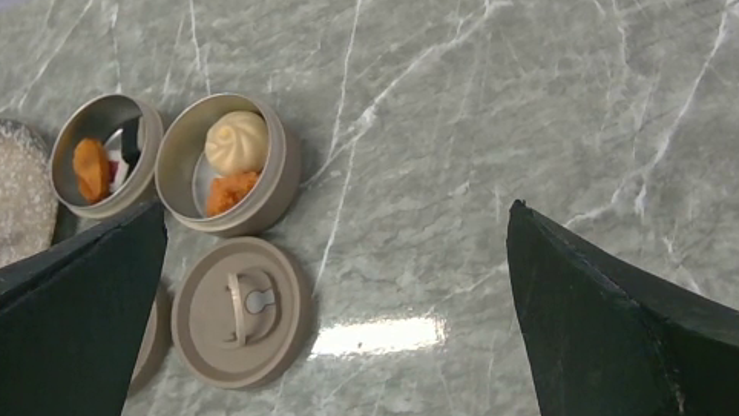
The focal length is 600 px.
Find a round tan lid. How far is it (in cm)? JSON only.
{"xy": [241, 312], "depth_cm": 43.7}
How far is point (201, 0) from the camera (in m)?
0.631
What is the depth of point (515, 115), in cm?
45.6
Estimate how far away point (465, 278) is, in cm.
42.6
